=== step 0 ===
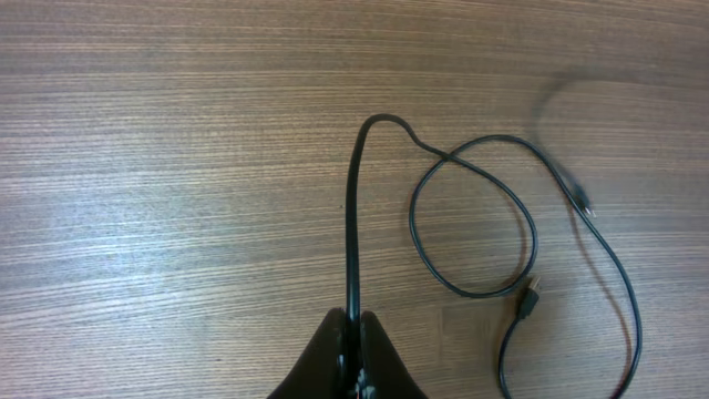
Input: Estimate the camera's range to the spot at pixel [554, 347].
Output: approximately 27.4 cm
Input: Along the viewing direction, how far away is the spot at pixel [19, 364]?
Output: approximately 21.6 cm
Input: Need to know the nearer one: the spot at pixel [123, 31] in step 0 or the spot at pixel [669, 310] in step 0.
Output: the spot at pixel [123, 31] in step 0
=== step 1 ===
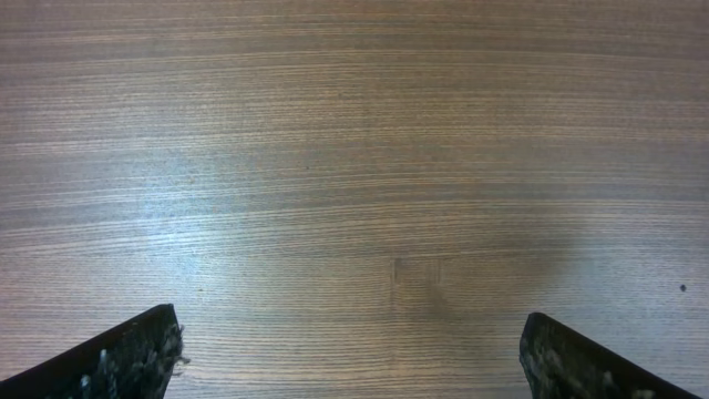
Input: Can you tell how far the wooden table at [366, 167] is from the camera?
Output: approximately 30.6 cm
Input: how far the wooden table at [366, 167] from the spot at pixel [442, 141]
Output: approximately 7.0 cm
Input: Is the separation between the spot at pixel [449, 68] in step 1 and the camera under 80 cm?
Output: yep
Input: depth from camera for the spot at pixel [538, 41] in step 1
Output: approximately 32.7 cm
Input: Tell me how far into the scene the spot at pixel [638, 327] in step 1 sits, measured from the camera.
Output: approximately 29.6 cm
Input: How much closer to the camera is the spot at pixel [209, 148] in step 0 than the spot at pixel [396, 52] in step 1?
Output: 6.8 cm
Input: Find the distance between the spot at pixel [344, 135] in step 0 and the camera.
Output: approximately 27.0 cm
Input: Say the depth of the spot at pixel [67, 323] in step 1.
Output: approximately 28.2 cm
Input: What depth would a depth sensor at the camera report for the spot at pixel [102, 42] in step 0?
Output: approximately 25.1 cm
